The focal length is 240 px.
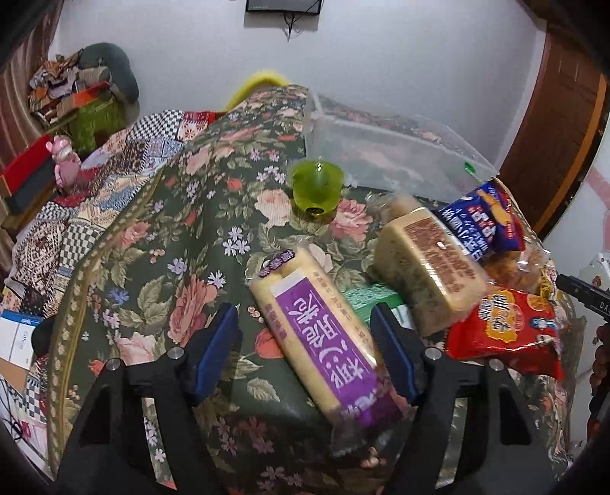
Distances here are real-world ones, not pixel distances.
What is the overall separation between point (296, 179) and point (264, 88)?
1.315m

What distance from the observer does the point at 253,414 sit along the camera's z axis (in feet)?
0.323

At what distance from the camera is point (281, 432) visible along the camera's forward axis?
0.093 m

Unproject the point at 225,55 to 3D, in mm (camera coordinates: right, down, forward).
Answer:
(-462, -1097, 950)

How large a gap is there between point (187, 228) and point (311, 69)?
1.350 meters

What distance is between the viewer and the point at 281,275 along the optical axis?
0.142 metres

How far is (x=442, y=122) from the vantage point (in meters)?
1.366

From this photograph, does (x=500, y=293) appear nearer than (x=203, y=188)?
Yes

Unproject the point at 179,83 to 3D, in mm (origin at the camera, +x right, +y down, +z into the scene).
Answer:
(-771, -990, 1019)

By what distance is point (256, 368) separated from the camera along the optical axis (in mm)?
117

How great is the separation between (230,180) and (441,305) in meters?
0.215

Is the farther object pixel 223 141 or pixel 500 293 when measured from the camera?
pixel 223 141

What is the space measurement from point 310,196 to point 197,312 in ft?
0.432

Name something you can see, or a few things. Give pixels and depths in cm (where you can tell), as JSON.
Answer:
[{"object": "white wall", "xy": [381, 57], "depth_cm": 102.6}, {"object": "brown wooden door", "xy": [561, 126]}]

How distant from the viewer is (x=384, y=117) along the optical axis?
1.046 feet

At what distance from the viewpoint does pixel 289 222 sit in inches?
8.08

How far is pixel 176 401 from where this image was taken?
1.94 inches

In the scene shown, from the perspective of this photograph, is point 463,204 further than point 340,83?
No
